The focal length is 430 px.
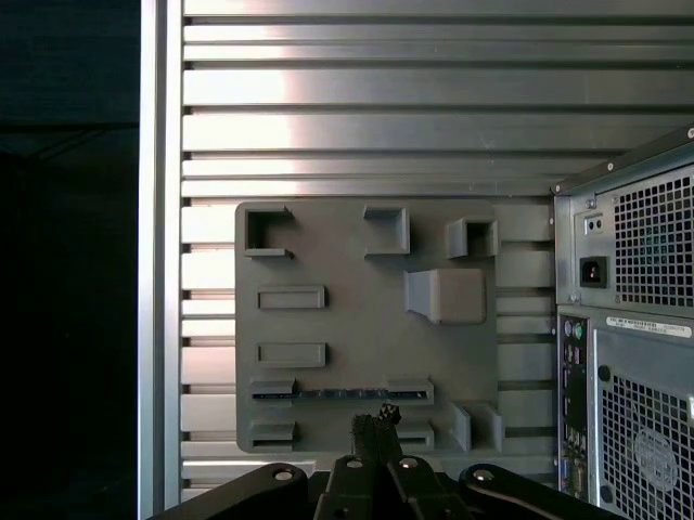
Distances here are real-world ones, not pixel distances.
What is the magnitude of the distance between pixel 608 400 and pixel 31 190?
142.2 cm

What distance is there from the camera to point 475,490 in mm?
108

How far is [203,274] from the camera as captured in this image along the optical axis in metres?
0.366

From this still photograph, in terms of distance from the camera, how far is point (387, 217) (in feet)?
1.147

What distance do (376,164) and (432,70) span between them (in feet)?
0.314

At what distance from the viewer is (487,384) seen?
359mm

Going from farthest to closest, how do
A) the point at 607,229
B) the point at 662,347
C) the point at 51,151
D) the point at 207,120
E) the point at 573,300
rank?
the point at 51,151 → the point at 207,120 → the point at 573,300 → the point at 607,229 → the point at 662,347

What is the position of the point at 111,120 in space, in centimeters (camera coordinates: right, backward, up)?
(-66.7, -121.3, 41.4)

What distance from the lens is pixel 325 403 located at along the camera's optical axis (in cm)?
35.6

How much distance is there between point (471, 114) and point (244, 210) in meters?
0.212

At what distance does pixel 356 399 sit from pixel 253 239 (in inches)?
6.04

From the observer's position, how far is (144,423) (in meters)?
0.360

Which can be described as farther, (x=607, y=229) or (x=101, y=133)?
(x=101, y=133)

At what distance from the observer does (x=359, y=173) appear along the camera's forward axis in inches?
14.55

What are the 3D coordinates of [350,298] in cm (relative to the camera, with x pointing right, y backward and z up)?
(0.4, -35.8, -2.7)

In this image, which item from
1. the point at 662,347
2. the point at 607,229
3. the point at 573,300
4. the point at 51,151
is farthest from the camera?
the point at 51,151

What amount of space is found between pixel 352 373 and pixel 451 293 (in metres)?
0.162

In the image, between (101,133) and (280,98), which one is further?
(101,133)

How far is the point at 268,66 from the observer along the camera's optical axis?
14.68 inches

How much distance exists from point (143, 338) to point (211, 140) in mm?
180

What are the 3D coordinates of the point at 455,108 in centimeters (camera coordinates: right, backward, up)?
(9.6, -37.2, 13.7)

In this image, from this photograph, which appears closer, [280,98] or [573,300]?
[573,300]

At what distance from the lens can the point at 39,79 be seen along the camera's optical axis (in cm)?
122.4
